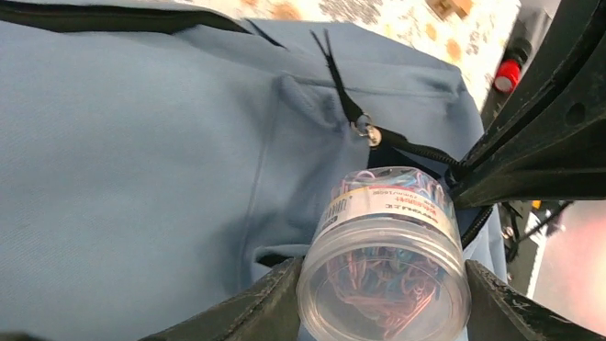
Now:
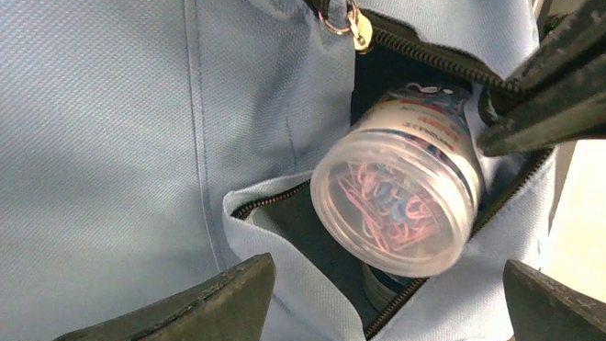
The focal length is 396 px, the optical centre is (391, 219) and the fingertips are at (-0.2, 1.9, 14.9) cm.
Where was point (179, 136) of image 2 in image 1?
[240, 205]
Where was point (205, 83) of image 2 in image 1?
[268, 168]
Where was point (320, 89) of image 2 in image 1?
[345, 172]
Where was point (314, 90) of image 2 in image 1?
[341, 174]
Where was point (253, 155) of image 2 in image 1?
[285, 224]
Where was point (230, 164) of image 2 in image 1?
[266, 228]
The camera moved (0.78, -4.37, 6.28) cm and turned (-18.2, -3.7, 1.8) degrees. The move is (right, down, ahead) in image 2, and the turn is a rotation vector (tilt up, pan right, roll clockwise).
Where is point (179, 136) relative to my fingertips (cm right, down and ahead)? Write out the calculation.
In image 1: (240, 205)
Lens distortion: small
Corrected for the turn = (240, 205) rotated by (18.2, 3.7, -1.8) degrees = (258, 80)
Shift in x = 258 - 179 = 79 px
Pixels from centre = 258 - 391 = -133 px
Depth = (focal length × move right - pixels from centre × move ahead) / shift = (396 × 0.78 - (-133) × 6.28) / 79 = (308.88 - (-835.24)) / 79 = 1144.12 / 79 = 14.5 cm
Right of the camera = (x - centre x) × depth / focal length = (179 - 391) × 14.5 / 396 = -7.8 cm
Down from the camera = (y - centre y) × depth / focal length = (136 - 219) × 14.5 / 396 = -3.0 cm
From the fingertips = (right, down, depth) - fingertips = (-7.8, -3.0, 14.5) - (-0.2, 1.9, 14.9) = (-7.6, -4.9, -0.4) cm
Is that point where the fingertips would close? no
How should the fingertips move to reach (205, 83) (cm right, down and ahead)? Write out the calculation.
In image 1: (268, 168)
Lens distortion: small
Corrected for the turn = (268, 168) rotated by (18.2, 3.7, -1.8) degrees = (282, 36)
Shift in x = 282 - 205 = 77 px
Pixels from centre = 282 - 391 = -109 px
Depth = (focal length × move right - pixels from centre × move ahead) / shift = (396 × 0.78 - (-109) × 6.28) / 77 = (308.88 - (-684.52)) / 77 = 993.4 / 77 = 12.9 cm
Right of the camera = (x - centre x) × depth / focal length = (205 - 391) × 12.9 / 396 = -6.1 cm
Down from the camera = (y - centre y) × depth / focal length = (83 - 219) × 12.9 / 396 = -4.4 cm
From the fingertips = (right, down, depth) - fingertips = (-6.1, -4.4, 12.9) - (-0.2, 1.9, 14.9) = (-5.9, -6.3, -2.0) cm
Is that point where the fingertips would close? no
